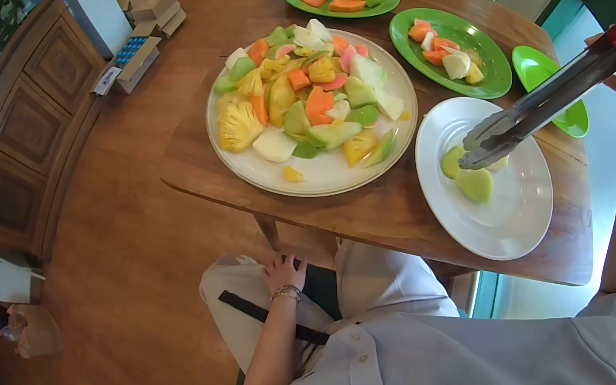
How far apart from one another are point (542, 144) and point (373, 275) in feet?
1.28

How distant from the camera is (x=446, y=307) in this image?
1.331ft

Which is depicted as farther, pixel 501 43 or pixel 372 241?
pixel 501 43

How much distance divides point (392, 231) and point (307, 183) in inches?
4.13

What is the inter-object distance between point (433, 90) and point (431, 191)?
17.4 cm

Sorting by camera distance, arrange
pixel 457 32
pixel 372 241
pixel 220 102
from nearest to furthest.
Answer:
1. pixel 372 241
2. pixel 220 102
3. pixel 457 32

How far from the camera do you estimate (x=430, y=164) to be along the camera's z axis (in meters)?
0.28

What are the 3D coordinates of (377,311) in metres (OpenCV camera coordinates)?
(0.120, 0.211, 0.430)

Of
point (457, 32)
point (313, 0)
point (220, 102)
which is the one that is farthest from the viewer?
point (313, 0)

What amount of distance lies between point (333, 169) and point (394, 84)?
14.9cm

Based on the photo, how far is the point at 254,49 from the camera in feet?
1.10

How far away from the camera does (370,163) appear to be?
28.8cm

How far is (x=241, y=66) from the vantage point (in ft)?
1.02

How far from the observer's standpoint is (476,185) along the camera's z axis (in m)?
0.27

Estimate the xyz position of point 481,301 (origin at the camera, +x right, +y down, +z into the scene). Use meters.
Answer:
(0.563, 0.358, 0.692)

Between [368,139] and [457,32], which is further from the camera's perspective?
[457,32]

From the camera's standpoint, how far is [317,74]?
0.935 ft

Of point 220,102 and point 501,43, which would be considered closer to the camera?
point 220,102

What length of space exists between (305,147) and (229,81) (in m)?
0.14

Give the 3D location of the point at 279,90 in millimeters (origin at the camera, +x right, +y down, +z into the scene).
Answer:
(-35, -120, 298)

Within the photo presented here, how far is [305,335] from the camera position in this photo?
41.4cm

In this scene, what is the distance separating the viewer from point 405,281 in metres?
0.44

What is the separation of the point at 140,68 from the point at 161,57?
14.21 inches
